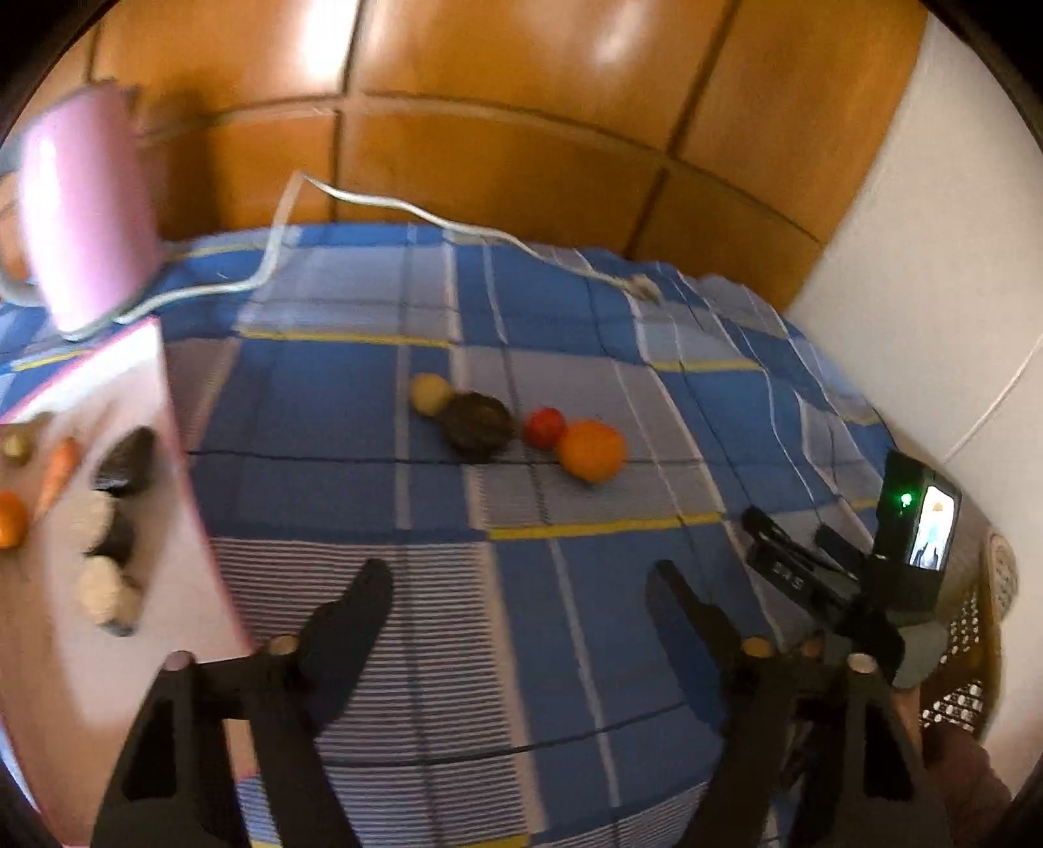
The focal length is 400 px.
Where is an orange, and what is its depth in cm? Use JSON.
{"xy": [592, 449], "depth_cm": 21.9}
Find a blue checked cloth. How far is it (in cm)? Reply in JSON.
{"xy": [523, 705], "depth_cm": 14.9}
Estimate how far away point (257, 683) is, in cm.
5.8
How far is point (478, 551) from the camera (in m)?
0.195
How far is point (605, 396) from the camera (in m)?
0.296
